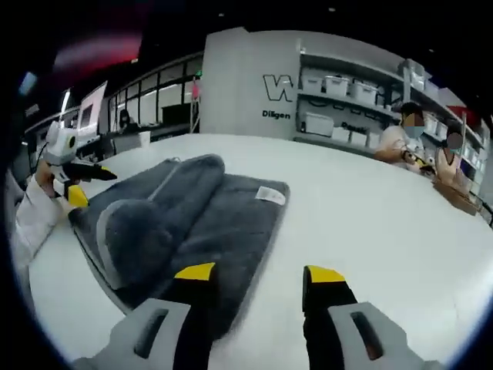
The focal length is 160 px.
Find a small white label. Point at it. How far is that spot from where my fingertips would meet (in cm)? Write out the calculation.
Where the fingertips would meet: pixel (269, 258), depth ≈ 12.8 cm
Small white label: pixel (269, 194), depth ≈ 28.6 cm
Ahead = object depth − fingertip depth = 28.6 − 12.8 = 15.8 cm
Right of the fingertips ≈ 1.4 cm
Down from the fingertips ≈ -5.1 cm
Total distance = √(ahead² + right² + down²) = √(15.8² + 1.4² + (-5.1)²) = 16.7 cm
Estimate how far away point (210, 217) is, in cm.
22.5
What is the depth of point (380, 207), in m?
0.28
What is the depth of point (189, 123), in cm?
260.8
